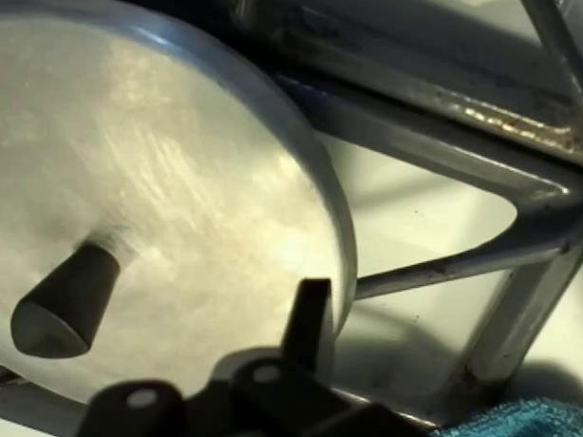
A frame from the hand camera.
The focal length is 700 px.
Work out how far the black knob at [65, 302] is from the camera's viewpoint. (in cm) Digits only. 19.1
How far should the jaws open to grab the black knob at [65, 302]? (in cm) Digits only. 1.9
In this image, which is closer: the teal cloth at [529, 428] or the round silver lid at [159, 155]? round silver lid
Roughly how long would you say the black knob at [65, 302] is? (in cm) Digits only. 3.6
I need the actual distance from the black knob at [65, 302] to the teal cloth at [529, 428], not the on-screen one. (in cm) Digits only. 16.7
